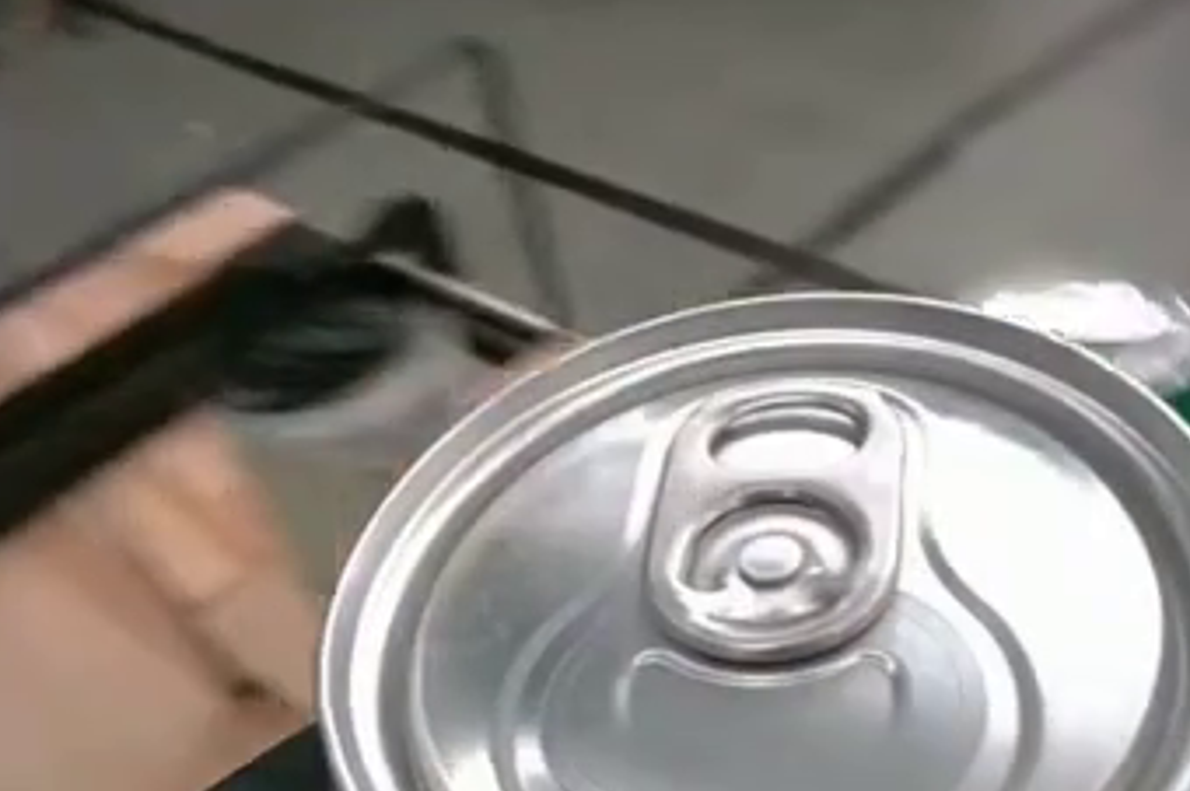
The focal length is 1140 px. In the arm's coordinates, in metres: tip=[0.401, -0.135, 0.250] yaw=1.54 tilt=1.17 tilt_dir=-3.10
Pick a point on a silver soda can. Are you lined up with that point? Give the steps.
Silver soda can: pixel (803, 624)
Going straight down, the gripper lands at: (832, 738)
Offset right in the picture ≈ 0.000 m
Offset up in the picture ≈ -0.017 m, after correcting for the viewing angle (in raw pixels, the point is above the landing spot)
Picture right, in the arm's axes = (cos(yaw), sin(yaw)) = (cos(1.54), sin(1.54)) = (0.031, 1.000)
Picture up, in the arm's axes = (-sin(yaw), cos(yaw)) = (-1.000, 0.031)
Move = offset right * picture right + offset up * picture up = 0.000 * (0.031, 1.000) + (-0.017) * (-1.000, 0.031) = (0.017, -0.001) m
Target = tip + move = (0.401, -0.135) + (0.017, -0.001) = (0.418, -0.136) m
Length of the move = sqrt(0.017^2 + (-0.001)^2) = 0.017 m
Lined up (within 0.02 m)? 0.017 < 0.02, so yes
